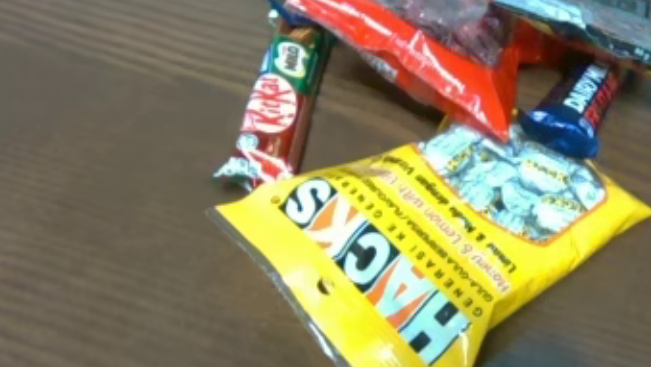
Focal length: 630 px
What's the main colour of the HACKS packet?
Mostly yellow
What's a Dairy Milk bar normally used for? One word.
Eating
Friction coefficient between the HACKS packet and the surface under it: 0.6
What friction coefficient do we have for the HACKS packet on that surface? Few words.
0.6 friction coefficient
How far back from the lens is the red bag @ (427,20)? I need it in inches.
~11.4 inches
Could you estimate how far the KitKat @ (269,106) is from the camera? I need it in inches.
~11.7 inches
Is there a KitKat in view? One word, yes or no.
Yes
